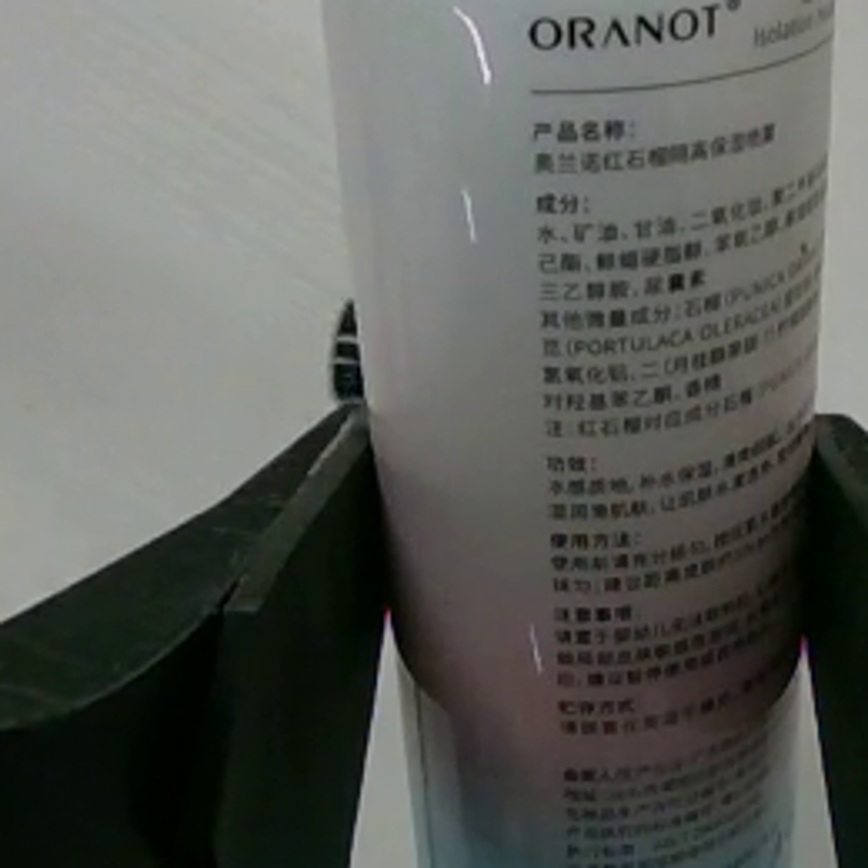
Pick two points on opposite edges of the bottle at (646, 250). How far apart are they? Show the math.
Real size ≈ 4.1 cm
Edge pixels: (352, 250), (822, 250)
Size in the image = 822 − 352 = 470 px
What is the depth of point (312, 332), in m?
0.370
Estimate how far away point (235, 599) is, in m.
0.089
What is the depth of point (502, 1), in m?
0.096
